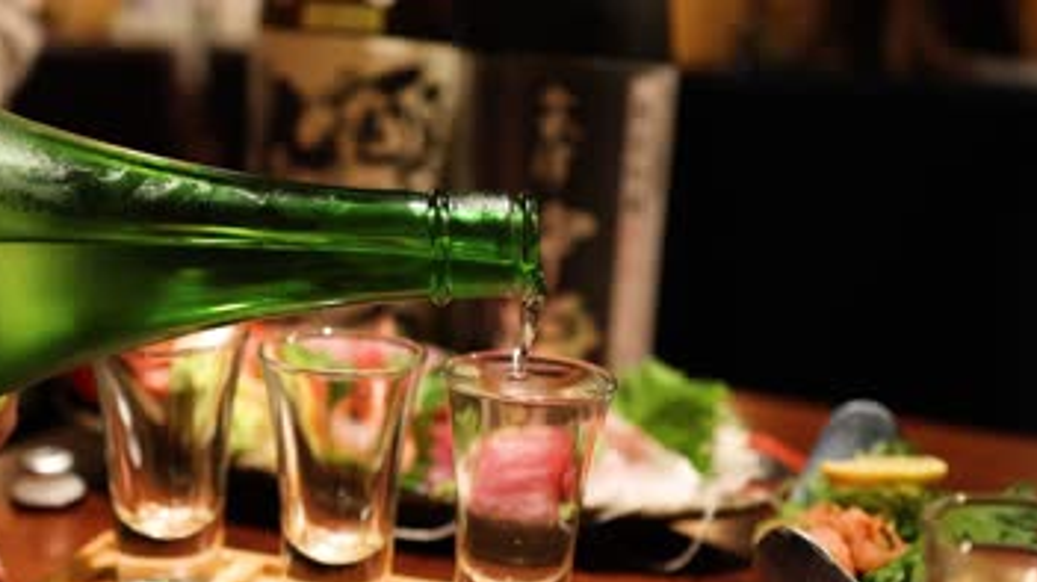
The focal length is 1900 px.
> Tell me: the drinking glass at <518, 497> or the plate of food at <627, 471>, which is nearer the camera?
drinking glass
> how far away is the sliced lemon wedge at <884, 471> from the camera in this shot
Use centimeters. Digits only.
75.6
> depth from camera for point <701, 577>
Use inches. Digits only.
30.6
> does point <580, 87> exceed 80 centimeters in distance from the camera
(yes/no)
yes
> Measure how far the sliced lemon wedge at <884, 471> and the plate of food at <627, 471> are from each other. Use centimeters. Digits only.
11.3
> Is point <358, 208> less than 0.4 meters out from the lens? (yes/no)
no
